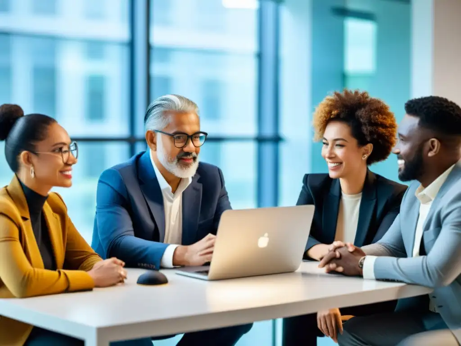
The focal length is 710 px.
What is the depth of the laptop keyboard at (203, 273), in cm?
254.1
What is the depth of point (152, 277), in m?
2.38
